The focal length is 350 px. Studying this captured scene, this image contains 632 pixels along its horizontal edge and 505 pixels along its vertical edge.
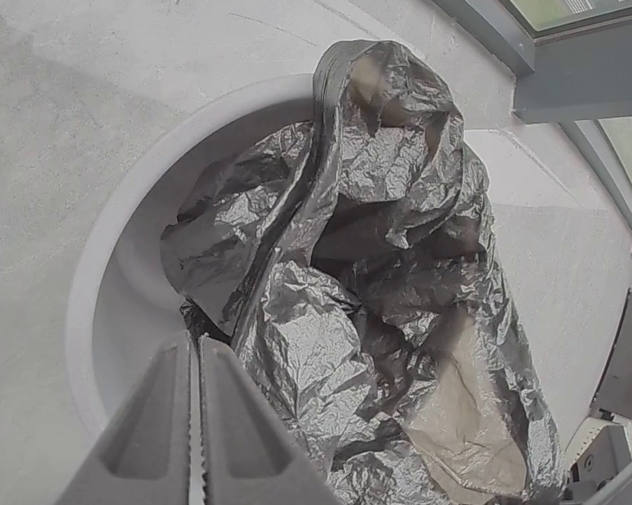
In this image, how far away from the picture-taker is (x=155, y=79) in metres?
0.297

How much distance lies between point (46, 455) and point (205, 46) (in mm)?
527

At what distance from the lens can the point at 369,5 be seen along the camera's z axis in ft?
1.373

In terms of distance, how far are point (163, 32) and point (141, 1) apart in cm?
4.2

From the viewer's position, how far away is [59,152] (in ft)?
0.870

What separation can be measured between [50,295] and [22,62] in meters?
0.243

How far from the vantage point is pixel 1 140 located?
0.755 ft

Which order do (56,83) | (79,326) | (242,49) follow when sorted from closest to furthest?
(79,326) < (56,83) < (242,49)

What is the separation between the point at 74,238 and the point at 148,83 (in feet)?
0.581

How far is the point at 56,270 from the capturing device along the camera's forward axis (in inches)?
11.52

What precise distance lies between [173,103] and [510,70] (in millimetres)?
647

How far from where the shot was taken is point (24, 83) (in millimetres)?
227

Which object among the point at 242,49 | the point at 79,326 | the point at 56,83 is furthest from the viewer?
the point at 242,49

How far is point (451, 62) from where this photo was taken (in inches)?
20.73

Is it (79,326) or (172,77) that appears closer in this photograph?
(79,326)

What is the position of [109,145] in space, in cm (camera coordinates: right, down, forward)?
(-19.6, -9.9, 29.1)

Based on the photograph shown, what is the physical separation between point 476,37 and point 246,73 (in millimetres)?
450

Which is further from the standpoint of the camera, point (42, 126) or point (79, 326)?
point (42, 126)

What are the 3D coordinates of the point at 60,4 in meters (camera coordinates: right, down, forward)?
(-0.236, -0.236, 0.222)

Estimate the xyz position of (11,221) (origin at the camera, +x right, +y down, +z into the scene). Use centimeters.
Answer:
(-28.5, -1.4, 25.6)

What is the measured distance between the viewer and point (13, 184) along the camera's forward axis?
24.8 cm

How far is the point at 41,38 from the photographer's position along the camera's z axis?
0.730 feet
